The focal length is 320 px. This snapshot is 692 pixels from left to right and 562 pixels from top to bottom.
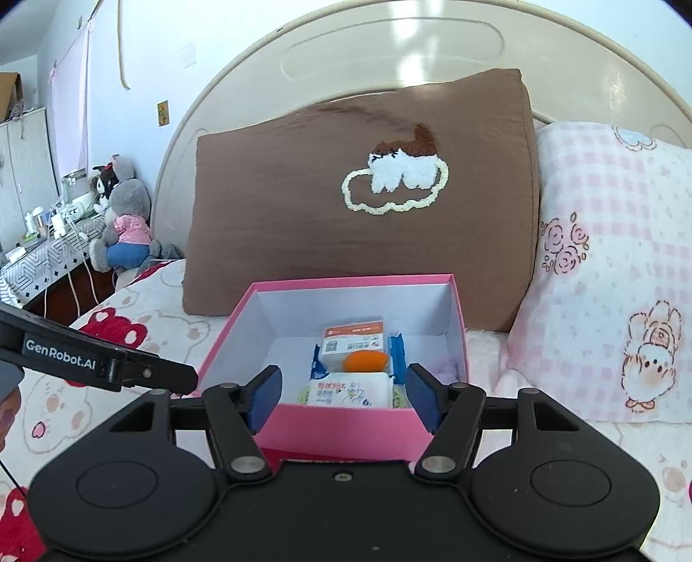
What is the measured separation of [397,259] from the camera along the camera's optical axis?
41.3 cm

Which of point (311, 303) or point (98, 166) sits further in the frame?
point (98, 166)

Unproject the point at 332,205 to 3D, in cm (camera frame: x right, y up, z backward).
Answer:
(-1.4, 13.0, -43.7)

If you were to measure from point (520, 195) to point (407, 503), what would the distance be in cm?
38.9

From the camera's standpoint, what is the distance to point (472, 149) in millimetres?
335

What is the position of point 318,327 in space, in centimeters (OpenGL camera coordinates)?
(-3.6, -4.6, -48.2)

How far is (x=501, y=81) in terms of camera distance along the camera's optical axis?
0.979 feet

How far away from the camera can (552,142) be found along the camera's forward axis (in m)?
0.310

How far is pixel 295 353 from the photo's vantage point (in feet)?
1.552

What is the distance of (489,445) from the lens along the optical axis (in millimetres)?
298

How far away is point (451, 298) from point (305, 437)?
0.243m

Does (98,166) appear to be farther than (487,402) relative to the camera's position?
Yes

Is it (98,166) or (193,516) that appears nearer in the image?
(193,516)

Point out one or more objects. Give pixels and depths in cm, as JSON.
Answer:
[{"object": "grey plush toy", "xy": [123, 220], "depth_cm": 91.5}, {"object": "orange-and-white pack", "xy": [354, 342], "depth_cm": 39.9}, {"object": "pink checked pillow", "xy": [606, 281], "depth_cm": 28.1}, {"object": "white wipes pack", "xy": [346, 389], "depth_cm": 29.7}, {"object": "open pink box", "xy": [333, 426], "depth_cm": 28.2}, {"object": "brown pillow", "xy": [359, 207], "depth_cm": 41.9}]

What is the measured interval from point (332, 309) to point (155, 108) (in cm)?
96.3

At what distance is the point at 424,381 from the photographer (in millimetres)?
110

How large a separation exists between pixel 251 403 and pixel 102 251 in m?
1.116

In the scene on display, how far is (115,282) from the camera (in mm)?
976
